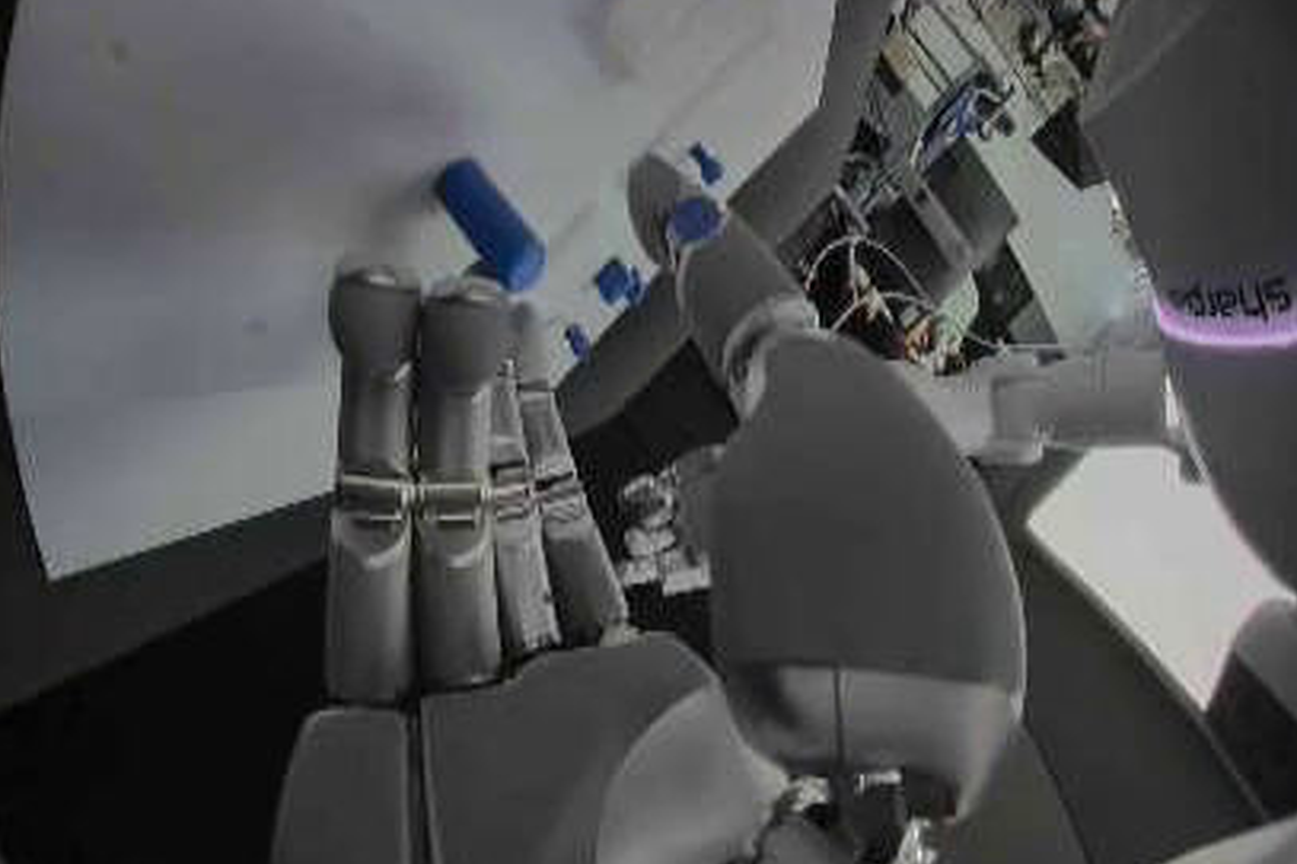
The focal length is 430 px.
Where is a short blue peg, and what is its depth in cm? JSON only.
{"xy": [482, 224], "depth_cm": 11.7}
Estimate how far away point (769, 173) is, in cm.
38.7
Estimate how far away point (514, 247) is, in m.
0.12
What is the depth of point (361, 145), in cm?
9.4
